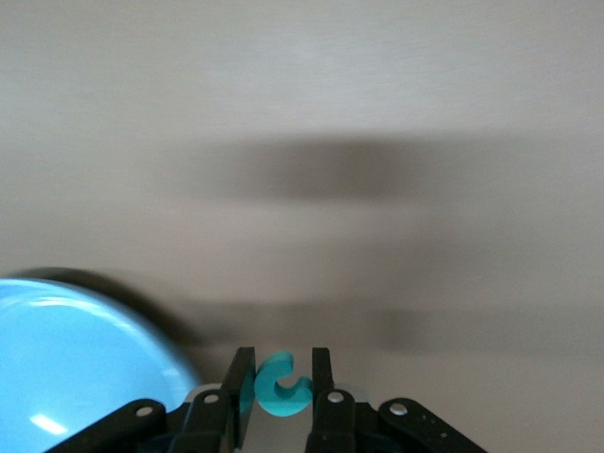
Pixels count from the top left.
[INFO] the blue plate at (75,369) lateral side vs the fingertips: left
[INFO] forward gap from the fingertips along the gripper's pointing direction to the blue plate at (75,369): 0.06 meters
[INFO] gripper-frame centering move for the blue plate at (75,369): left by 0.13 meters, down by 0.03 meters
